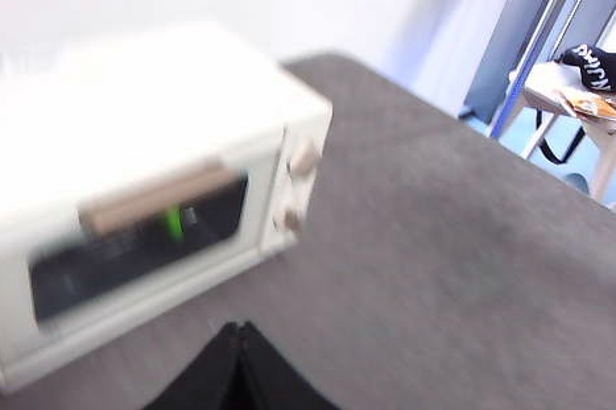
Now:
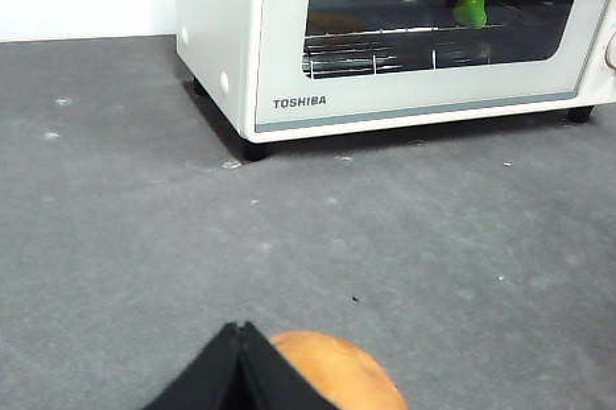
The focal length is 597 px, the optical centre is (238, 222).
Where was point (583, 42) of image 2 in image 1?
[256, 220]
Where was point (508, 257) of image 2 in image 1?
out of view
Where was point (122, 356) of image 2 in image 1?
out of view
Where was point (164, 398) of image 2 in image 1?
on the gripper
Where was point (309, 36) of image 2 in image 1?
[35, 302]
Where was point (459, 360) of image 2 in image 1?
out of view
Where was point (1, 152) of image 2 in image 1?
out of view
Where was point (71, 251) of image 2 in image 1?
out of view
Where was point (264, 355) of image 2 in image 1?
on the gripper
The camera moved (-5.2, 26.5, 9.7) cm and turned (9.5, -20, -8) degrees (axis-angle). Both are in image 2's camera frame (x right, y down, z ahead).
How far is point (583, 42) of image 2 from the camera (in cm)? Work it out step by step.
Same point in image 1: (256, 220)
Lens distortion: small
Corrected for the turn = (256, 220) rotated by (-9.5, 20, 8) degrees = (470, 343)
Shift in y = 343 - 42 = 301 px
Pixels from centre = 343 - 222 = 121 px
Depth = (focal length * move down - pixels from centre * move ahead) / shift = (597 * 26.5 - 121 * 9.7) / 301 = (15820.5 - 1173.7) / 301 = 14646.8 / 301 = 48.7 cm
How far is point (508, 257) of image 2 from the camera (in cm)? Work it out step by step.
Same point in image 1: out of view, so can't triangulate
Depth ≈ 37.5 cm
